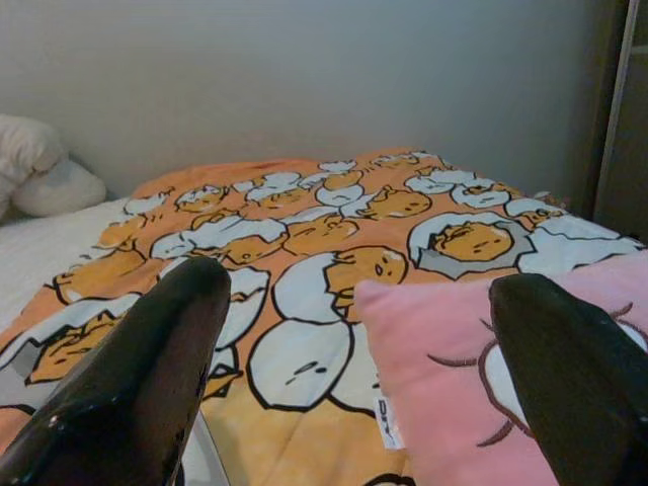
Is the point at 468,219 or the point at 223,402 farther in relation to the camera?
the point at 468,219

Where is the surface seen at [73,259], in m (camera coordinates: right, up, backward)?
(-0.474, -0.024, -0.752)

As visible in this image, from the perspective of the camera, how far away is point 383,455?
28.5 cm

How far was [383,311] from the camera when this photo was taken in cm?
28.0

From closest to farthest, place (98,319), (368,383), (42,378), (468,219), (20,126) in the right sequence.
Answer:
(368,383) < (42,378) < (98,319) < (468,219) < (20,126)

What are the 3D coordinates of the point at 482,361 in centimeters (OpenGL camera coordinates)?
(8.6, -6.4, -22.5)

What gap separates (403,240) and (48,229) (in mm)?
844

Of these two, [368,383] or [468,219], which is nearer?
[368,383]

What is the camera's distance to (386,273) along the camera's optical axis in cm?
53.7

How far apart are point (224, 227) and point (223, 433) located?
1.663 ft

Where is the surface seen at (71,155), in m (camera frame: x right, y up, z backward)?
(-0.713, 0.254, -1.118)

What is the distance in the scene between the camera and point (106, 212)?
1.004m

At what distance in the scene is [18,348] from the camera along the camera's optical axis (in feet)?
1.553

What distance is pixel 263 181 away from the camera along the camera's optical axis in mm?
1030

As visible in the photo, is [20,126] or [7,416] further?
[20,126]

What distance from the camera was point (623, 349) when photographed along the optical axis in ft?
0.214

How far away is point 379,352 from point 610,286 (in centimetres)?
14.5

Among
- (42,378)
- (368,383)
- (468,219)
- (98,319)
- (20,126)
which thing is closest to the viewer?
(368,383)

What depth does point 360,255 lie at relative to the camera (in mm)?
584

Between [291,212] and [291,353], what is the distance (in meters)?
0.443

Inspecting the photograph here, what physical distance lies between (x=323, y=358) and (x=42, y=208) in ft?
3.305

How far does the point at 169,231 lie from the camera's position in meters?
0.804

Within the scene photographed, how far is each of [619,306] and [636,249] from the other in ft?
1.156
